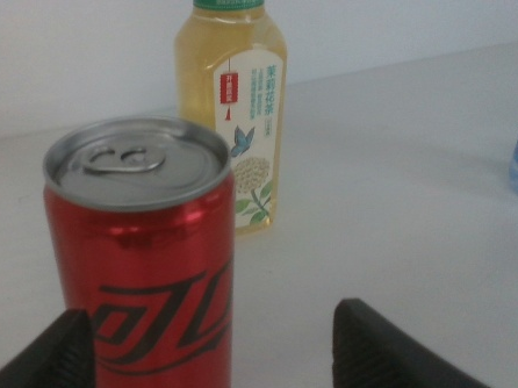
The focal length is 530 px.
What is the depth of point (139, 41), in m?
0.505
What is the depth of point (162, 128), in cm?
17.7
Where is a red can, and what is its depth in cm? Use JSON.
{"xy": [141, 198], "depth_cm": 13.8}
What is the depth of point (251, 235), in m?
0.368
